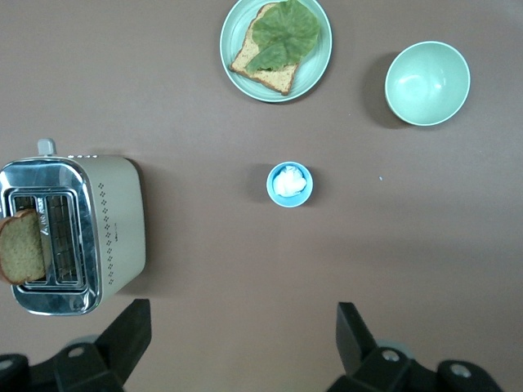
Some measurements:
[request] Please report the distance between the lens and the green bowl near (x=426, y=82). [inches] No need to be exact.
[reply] approximately 22in
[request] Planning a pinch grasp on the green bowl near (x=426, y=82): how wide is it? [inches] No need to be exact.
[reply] approximately 5in
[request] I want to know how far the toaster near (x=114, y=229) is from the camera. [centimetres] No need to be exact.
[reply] approximately 54cm
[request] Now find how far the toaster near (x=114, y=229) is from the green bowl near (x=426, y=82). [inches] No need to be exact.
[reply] approximately 24in
